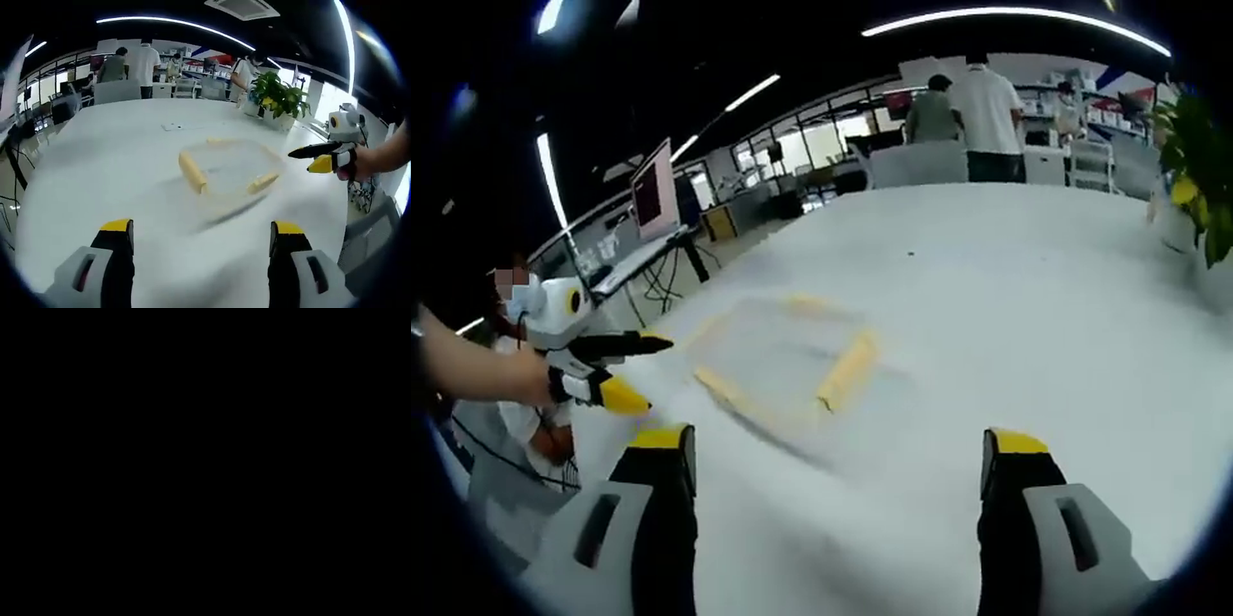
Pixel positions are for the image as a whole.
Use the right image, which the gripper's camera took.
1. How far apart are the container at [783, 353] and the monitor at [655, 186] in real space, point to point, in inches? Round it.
25in.
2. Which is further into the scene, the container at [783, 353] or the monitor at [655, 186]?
The monitor.
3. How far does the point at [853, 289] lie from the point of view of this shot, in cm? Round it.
40cm.
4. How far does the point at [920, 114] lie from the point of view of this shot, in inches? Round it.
77in.
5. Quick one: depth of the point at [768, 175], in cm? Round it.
498cm.
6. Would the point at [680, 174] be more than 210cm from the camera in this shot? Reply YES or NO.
YES.
